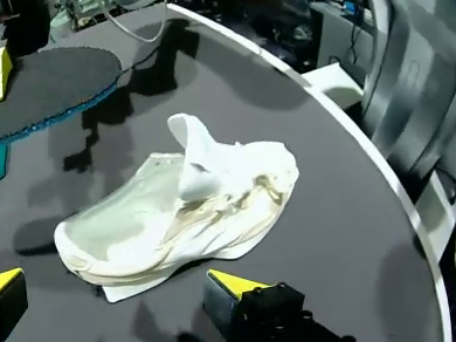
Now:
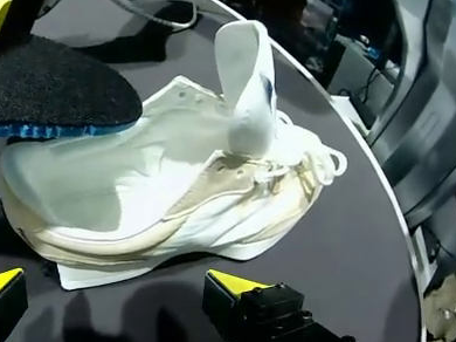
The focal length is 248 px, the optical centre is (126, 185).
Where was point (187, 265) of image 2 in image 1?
[193, 269]
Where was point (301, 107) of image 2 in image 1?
[276, 106]
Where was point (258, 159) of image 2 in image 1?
[215, 196]
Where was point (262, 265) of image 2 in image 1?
[255, 260]
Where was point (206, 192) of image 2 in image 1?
[181, 227]
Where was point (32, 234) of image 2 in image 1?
[82, 271]
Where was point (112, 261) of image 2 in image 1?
[136, 277]
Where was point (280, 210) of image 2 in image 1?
[252, 218]
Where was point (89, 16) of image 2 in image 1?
hidden
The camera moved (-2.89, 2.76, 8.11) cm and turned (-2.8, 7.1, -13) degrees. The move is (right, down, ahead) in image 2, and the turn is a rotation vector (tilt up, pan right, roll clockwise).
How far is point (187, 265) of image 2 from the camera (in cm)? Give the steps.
In image 1: (193, 269)
Lens distortion: too large to triangulate
Depth ≈ 19.7 cm
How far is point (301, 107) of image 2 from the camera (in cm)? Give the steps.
In image 1: (276, 106)
Lens distortion: too large to triangulate
Depth ≈ 30.4 cm
